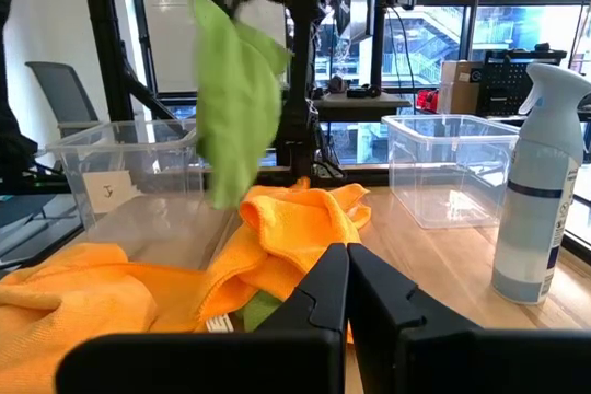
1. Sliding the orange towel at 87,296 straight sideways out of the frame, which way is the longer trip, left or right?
Right
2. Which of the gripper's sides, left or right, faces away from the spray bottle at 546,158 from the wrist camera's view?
Left
